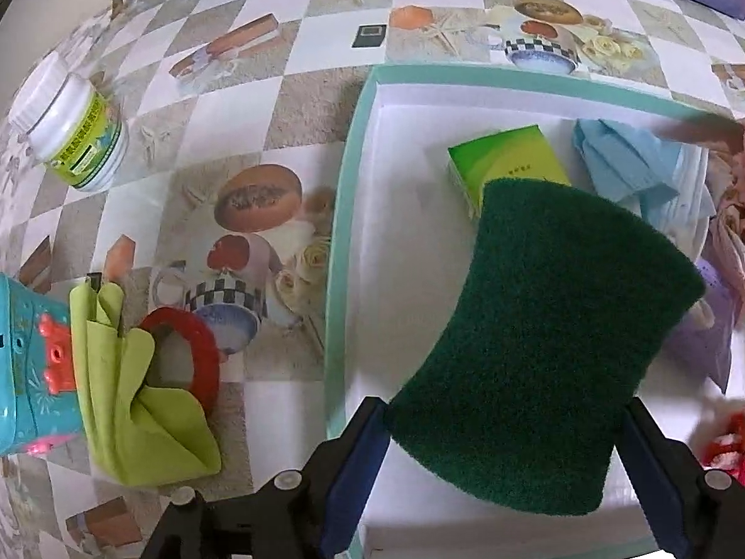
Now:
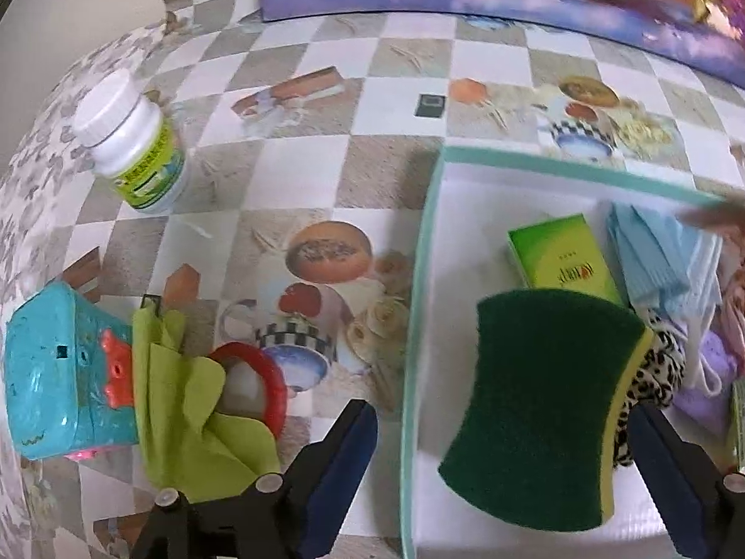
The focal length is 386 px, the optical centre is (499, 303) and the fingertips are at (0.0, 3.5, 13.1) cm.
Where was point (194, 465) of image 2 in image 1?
[132, 446]
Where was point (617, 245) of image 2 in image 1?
[585, 159]
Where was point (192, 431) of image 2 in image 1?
[124, 408]
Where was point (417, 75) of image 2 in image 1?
[357, 8]
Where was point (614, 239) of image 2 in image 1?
[581, 154]
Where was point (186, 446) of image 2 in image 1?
[123, 426]
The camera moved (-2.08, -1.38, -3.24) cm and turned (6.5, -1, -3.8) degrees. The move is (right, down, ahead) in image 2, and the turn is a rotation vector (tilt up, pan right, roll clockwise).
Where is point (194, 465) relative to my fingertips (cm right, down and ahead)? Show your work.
Same point in image 1: (132, 446)
Lens distortion: too large to triangulate
Depth ≈ 13.1 cm
Right of the camera ≈ -14.8 cm
Down from the camera ≈ 7.8 cm
Offset = (right, down, depth) - fingertips = (-14.8, 7.8, 13.1) - (0.0, 3.5, 13.1) = (-14.8, 4.3, 0.0) cm
Between the fingers? no
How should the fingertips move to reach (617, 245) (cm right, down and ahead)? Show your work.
Same point in image 1: (585, 159)
Lens distortion: too large to triangulate
Depth ≈ 21.8 cm
Right of the camera ≈ 7.0 cm
Down from the camera ≈ -3.4 cm
Offset = (right, down, depth) - fingertips = (7.0, -3.4, 21.8) - (0.0, 3.5, 13.1) = (7.0, -6.9, 8.7) cm
Between the fingers? no
